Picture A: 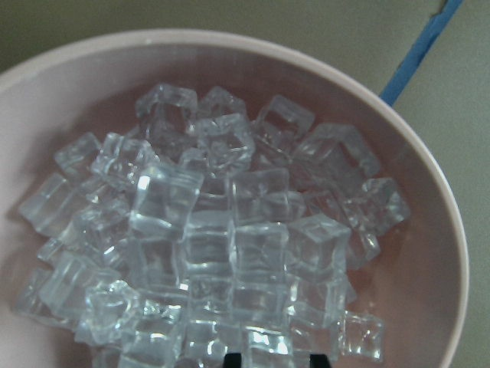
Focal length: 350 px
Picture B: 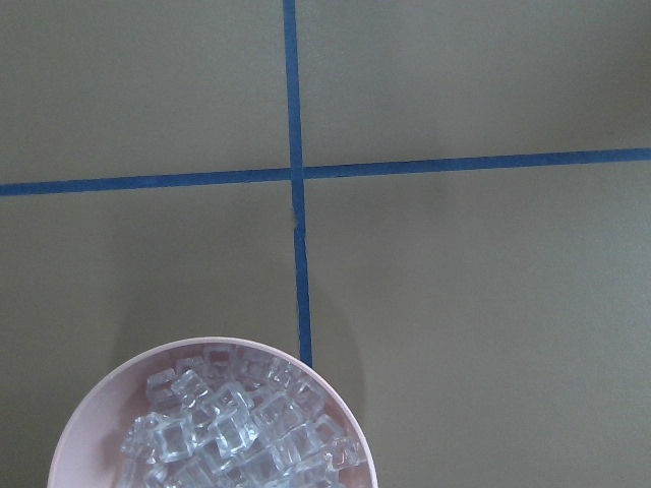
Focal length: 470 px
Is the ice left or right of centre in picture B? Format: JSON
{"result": "left"}
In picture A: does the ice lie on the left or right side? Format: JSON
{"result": "left"}
